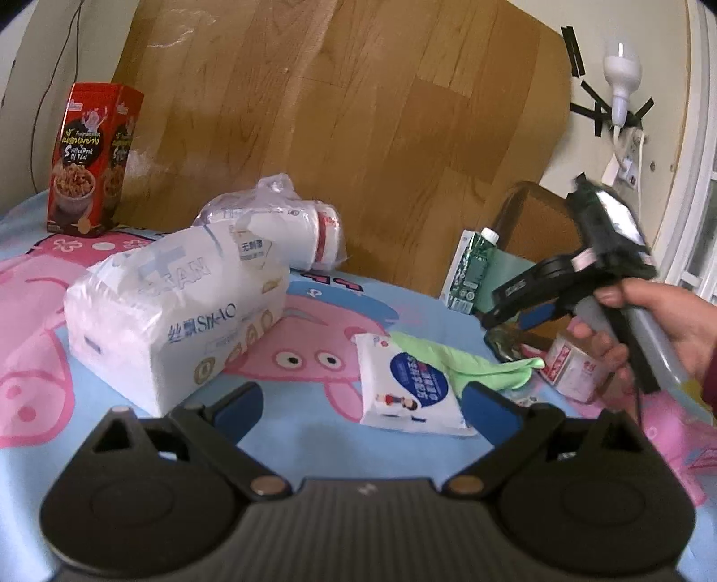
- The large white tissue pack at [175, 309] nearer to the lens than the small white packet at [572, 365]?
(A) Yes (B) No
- A
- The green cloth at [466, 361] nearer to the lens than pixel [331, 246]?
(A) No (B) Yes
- B
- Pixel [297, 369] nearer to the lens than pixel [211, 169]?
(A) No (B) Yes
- B
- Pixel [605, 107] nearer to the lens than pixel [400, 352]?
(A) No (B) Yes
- A
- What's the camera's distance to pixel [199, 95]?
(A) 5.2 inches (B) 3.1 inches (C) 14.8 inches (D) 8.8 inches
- C
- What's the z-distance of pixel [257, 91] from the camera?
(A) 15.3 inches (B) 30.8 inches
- A
